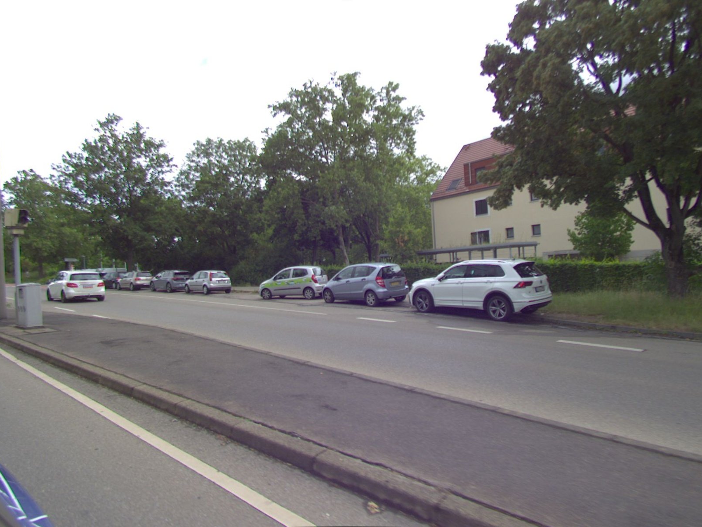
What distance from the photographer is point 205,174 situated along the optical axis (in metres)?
44.9

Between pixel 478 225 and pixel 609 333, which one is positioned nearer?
pixel 609 333

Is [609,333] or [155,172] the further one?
[155,172]

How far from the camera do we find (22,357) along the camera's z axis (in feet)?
25.9

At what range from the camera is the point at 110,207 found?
40402mm

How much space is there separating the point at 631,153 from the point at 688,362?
8345 millimetres

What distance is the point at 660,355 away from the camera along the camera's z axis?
7459 millimetres

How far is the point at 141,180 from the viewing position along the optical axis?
39847 mm

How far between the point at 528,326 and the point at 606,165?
15.1 feet

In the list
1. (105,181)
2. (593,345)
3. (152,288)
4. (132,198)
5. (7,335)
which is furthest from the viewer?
(132,198)

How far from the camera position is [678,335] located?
9.25 meters

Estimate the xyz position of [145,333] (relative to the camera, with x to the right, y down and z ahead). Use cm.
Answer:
(-482, 159, 1024)

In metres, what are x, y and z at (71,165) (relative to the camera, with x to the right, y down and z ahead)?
(-25.43, -8.65, 39.71)

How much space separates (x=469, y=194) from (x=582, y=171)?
29.1 metres

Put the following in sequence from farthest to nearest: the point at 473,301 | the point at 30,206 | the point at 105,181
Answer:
the point at 30,206, the point at 105,181, the point at 473,301

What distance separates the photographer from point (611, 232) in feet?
76.1

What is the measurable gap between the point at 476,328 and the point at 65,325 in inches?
428

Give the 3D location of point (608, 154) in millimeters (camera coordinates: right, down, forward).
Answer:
(6719, -2774, 11444)

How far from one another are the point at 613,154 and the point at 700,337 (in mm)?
6745

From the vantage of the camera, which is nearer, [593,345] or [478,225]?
[593,345]

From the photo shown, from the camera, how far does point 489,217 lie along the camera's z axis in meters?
39.3

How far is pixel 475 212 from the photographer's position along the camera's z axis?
133 feet

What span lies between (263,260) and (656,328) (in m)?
34.8
